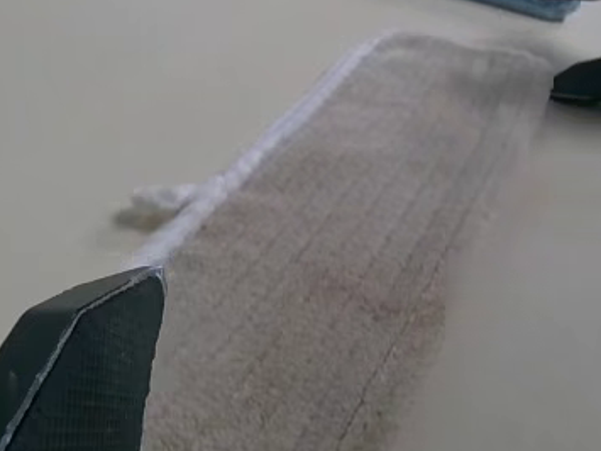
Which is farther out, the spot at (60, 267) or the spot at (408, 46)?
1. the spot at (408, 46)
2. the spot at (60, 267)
1. the spot at (408, 46)
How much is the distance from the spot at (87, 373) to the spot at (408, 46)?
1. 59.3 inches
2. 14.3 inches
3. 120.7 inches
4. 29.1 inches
2. 14.3 inches
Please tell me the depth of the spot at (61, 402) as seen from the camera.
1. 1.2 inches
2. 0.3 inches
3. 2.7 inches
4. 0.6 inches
3. 2.7 inches
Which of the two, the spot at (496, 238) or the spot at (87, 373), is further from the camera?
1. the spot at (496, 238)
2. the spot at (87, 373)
1. the spot at (496, 238)
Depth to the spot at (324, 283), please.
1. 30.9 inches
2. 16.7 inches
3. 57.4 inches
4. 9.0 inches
4. 9.0 inches
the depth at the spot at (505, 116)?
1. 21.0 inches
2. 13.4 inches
2. 13.4 inches
